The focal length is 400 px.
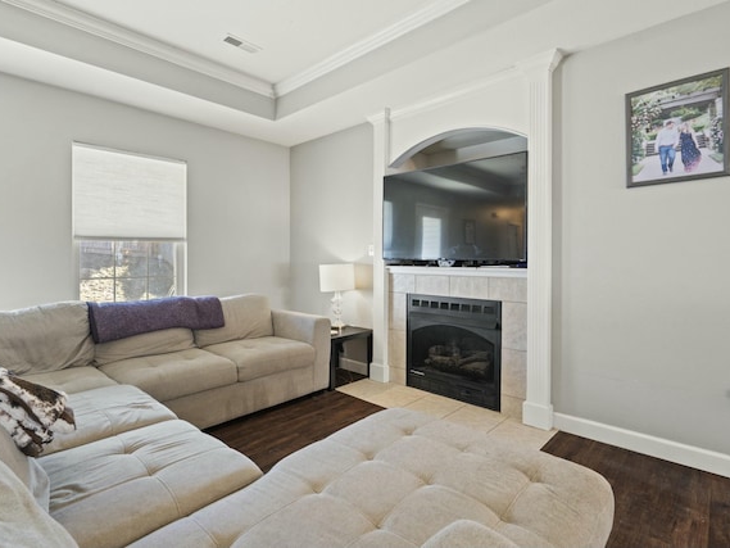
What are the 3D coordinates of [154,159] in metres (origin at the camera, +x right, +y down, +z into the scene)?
(-1.97, -1.07, 3.78)

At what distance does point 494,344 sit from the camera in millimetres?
3046

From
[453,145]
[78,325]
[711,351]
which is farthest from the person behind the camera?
[453,145]

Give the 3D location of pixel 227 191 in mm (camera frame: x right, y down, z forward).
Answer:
(-1479, -886, 4330)

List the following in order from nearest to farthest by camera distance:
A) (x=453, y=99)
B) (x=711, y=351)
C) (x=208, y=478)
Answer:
(x=208, y=478), (x=711, y=351), (x=453, y=99)

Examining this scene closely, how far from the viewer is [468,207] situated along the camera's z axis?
10.3 ft

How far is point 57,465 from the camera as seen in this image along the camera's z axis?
1422mm

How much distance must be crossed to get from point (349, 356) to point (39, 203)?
296cm

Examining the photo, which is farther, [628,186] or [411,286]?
[411,286]

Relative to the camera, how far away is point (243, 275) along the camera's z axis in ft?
14.6

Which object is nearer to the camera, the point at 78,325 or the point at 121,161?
the point at 78,325

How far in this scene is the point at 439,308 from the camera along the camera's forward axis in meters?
3.37

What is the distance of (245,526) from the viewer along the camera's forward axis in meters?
1.08

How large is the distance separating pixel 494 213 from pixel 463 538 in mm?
2456

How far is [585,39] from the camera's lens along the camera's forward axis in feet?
7.95

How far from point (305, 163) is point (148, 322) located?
8.34ft

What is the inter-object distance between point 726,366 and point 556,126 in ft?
5.70

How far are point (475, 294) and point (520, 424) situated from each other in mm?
992

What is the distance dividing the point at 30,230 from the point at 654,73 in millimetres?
4441

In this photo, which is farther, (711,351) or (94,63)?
(94,63)

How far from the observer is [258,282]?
459 cm

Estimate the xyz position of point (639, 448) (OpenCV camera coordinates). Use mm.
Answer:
(1647, 1046, 2352)

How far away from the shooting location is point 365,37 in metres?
2.98
